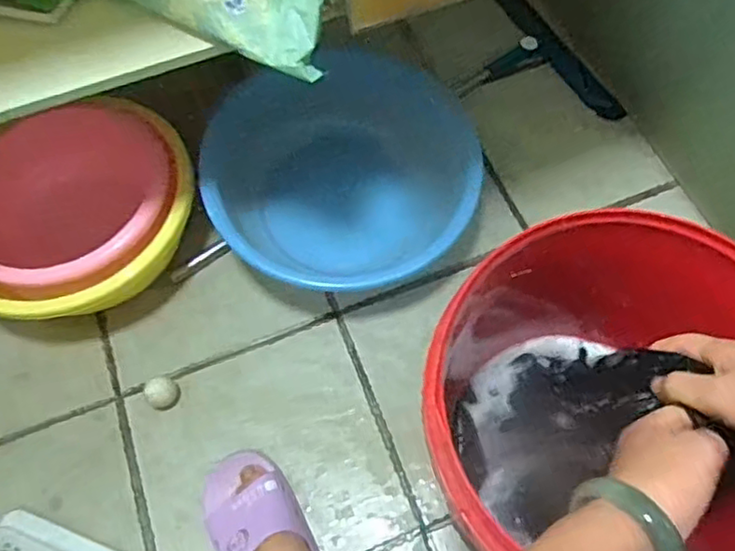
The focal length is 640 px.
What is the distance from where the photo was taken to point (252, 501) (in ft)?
2.380

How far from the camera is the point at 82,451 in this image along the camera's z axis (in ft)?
2.705

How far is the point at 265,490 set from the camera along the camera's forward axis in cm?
73.4

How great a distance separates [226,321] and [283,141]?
267mm

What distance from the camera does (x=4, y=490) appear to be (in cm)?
81.5

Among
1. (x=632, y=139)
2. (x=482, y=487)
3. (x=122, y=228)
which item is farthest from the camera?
(x=632, y=139)

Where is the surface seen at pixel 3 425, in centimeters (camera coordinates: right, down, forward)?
(-45.9, 18.9, 84.0)

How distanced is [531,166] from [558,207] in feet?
0.282

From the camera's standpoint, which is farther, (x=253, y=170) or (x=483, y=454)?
(x=253, y=170)

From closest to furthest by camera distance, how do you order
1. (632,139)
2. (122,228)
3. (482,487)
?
(482,487) → (122,228) → (632,139)

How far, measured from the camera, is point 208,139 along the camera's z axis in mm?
879

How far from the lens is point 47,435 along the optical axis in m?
0.831

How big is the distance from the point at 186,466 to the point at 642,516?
2.105 ft

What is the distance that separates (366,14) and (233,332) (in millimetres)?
475

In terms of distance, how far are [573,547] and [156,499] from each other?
63.4 centimetres

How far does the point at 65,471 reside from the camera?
81.8cm

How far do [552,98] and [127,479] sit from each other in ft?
2.754

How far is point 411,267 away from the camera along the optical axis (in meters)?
0.843

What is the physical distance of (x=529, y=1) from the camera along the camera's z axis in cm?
111.4

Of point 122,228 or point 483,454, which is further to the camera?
point 122,228

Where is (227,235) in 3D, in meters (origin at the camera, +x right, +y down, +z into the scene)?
(-0.175, -0.050, 0.818)

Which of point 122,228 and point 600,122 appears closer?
point 122,228

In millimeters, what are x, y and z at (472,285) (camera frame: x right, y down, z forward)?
(82, 8, 492)
